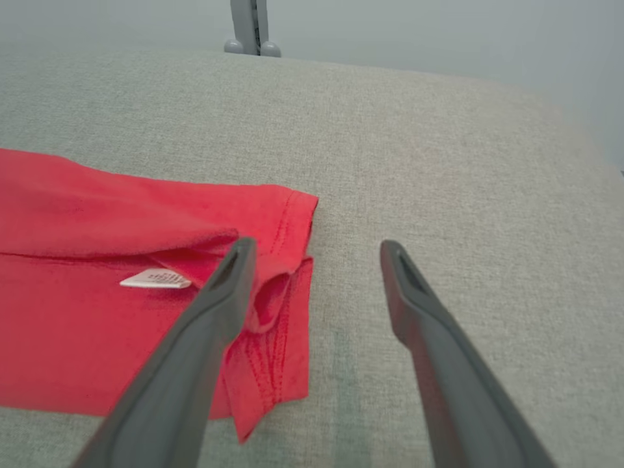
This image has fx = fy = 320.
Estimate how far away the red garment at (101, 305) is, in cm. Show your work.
Physical size ≈ 13.4 cm
Opposite edges: (87, 413), (119, 174)
Size in pixels = √((119 - 87)² + (413 - 174)²) = 241 px
Depth = focal length · physical size / size in pixels = 320 · 13.4 / 241 = 17.8 cm
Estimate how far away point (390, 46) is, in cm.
57.6
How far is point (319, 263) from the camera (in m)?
0.187
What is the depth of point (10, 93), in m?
0.275
